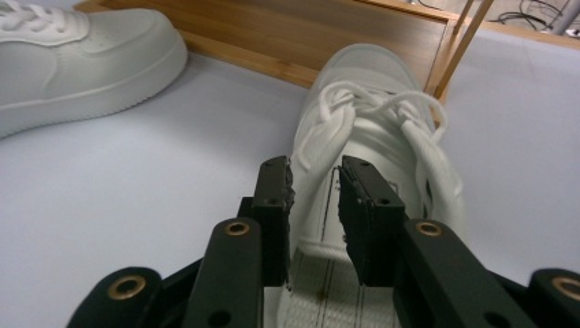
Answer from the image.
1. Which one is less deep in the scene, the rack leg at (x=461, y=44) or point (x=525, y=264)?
Point (x=525, y=264)
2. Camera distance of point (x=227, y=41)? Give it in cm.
34.7 centimetres
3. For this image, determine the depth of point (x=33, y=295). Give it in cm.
18.1 centimetres
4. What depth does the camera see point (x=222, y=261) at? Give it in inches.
2.4 inches
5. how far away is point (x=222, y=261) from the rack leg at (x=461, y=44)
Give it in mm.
269 millimetres
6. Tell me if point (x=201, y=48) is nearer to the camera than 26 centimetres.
No
